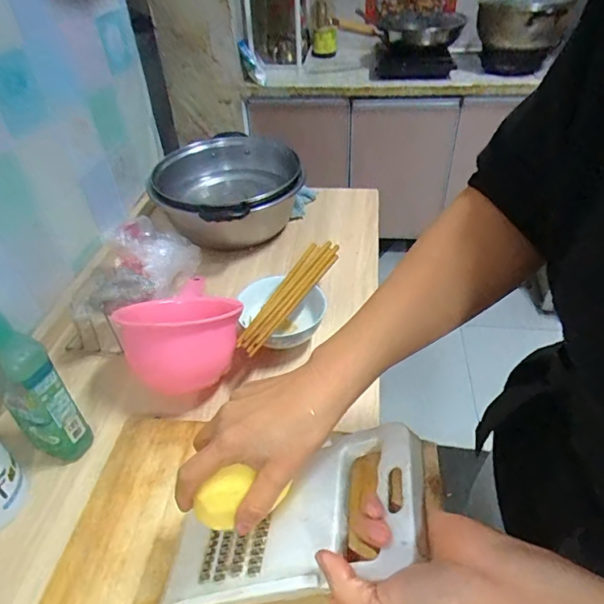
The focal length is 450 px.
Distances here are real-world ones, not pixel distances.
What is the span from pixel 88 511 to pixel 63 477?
70 mm

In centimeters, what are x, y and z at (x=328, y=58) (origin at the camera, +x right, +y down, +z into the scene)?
(11.5, -104.0, 194.1)

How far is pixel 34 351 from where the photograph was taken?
444mm

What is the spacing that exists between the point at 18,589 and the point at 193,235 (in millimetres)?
526

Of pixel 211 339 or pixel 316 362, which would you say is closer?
pixel 316 362

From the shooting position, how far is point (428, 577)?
0.236 metres

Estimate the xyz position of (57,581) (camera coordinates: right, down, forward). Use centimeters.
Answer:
(-22.6, 25.8, 42.0)

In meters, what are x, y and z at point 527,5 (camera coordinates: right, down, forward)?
(0.763, -1.006, 1.540)

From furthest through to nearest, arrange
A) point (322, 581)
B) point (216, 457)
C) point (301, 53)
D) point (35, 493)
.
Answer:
point (301, 53)
point (35, 493)
point (216, 457)
point (322, 581)

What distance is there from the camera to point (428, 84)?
5.381 feet

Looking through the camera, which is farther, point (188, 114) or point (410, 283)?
point (188, 114)

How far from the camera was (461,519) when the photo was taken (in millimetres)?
259

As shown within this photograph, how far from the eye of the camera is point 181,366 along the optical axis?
52.6cm

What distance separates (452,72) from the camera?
1.626 m

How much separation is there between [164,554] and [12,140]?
625 millimetres

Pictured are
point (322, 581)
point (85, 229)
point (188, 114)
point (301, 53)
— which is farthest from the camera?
point (301, 53)

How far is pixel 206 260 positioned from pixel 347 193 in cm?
37.7

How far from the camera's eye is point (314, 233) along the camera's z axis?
90.1 cm

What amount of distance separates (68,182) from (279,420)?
72.6 centimetres

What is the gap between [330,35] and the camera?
76.52 inches

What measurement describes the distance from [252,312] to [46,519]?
34.9cm

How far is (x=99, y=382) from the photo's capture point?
0.625m

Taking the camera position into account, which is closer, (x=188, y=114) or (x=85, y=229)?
(x=85, y=229)
